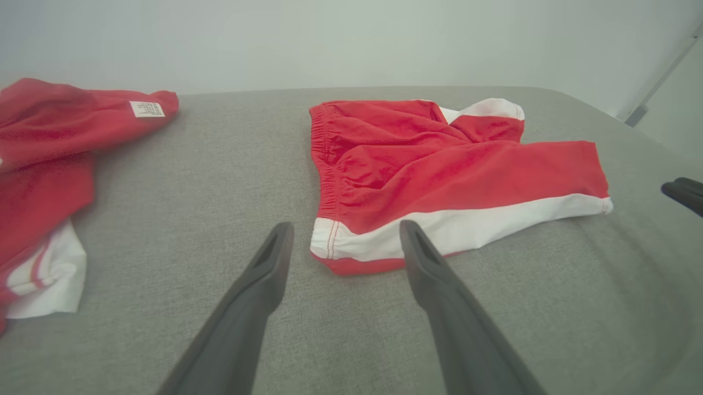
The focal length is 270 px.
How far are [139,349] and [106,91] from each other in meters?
0.28

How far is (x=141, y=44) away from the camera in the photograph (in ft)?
1.53

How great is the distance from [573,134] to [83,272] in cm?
64.6

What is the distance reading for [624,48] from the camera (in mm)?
797

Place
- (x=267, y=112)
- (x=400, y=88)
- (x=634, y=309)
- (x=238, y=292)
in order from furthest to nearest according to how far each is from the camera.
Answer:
1. (x=400, y=88)
2. (x=267, y=112)
3. (x=634, y=309)
4. (x=238, y=292)

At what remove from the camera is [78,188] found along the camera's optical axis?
0.657 feet

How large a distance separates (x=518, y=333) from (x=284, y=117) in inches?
13.14

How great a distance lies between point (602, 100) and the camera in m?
0.94

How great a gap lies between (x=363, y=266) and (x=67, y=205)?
22.5cm

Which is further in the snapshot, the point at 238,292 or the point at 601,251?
the point at 601,251

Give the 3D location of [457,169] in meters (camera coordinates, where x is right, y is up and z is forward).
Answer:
(0.099, 0.040, 0.252)

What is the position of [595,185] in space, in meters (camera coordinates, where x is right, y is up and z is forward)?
(0.248, 0.027, 0.264)

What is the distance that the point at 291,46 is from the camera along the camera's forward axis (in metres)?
0.55

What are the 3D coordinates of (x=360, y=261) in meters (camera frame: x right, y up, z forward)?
(0.006, -0.036, 0.192)

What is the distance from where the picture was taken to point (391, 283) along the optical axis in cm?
20.5

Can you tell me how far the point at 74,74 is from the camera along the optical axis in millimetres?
462

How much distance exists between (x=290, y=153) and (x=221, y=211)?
98 mm

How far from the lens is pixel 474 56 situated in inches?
26.86

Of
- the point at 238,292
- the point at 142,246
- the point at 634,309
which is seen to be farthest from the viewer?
the point at 634,309

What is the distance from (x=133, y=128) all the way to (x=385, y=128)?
0.826ft

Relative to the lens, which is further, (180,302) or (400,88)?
(400,88)

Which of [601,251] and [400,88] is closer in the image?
[601,251]

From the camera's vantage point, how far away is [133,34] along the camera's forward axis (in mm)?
452
